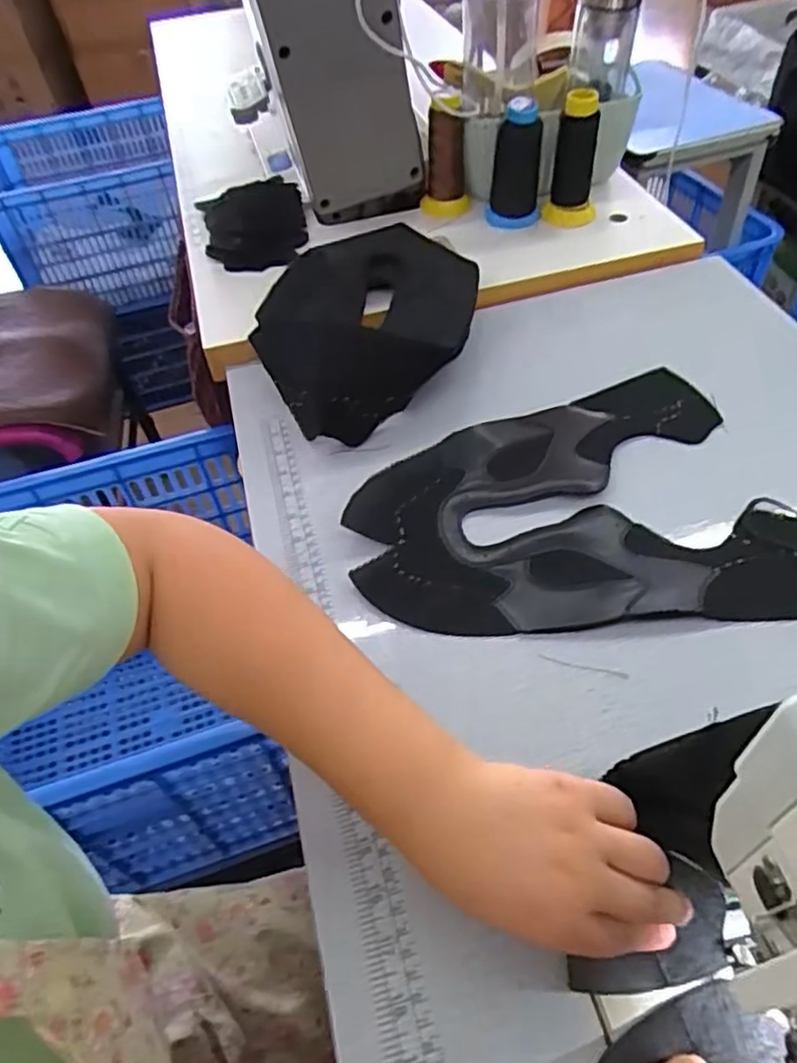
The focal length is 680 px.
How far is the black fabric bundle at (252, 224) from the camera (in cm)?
79.3
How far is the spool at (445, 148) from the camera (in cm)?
77.0
